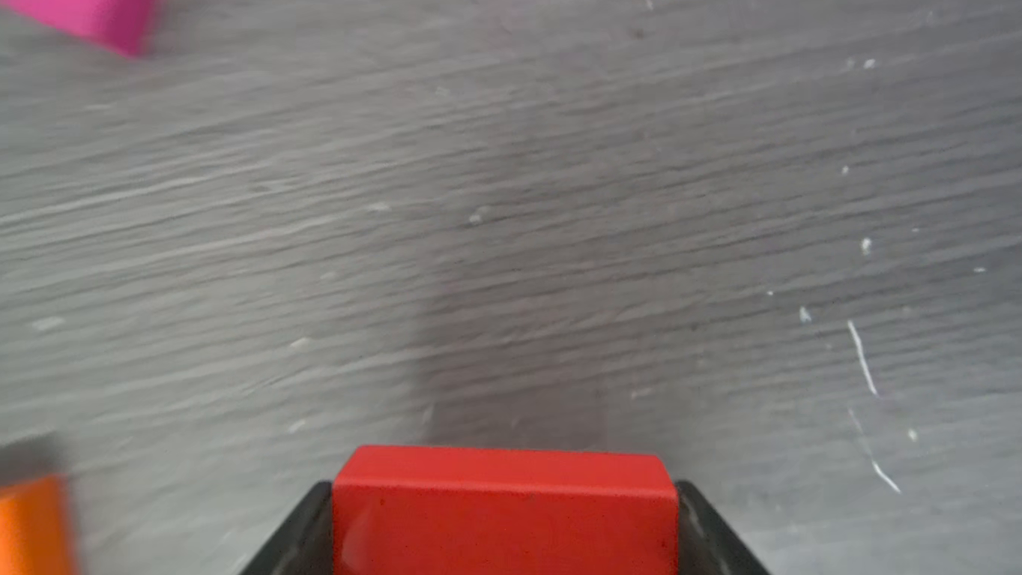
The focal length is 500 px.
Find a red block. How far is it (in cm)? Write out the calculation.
Pixel: (498, 553)
Edge pixels: (335, 550), (677, 561)
Span in pixels = √((677 − 335)² + (561 − 550)²) = 342 px
True span ≈ 5.4 cm
Distance = focal length × true span / span in pixels = 500 × 5.4 / 342 = 7.9 cm
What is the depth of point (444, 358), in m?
0.124
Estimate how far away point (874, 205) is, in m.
0.120
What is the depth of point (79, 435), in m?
0.129
